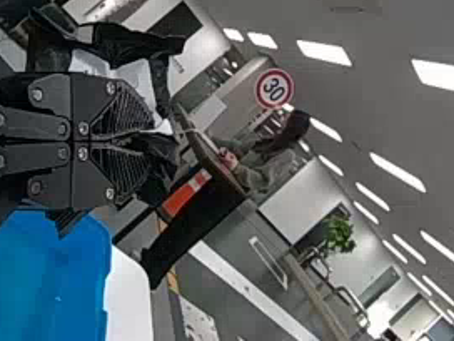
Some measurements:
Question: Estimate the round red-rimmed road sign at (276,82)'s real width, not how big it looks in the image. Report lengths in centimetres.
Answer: It measures about 44.1 centimetres.

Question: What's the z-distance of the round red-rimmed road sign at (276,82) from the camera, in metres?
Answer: The round red-rimmed road sign at (276,82) sits about 4.140 metres away.

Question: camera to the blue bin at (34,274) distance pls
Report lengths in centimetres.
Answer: It's 54.9 centimetres away.

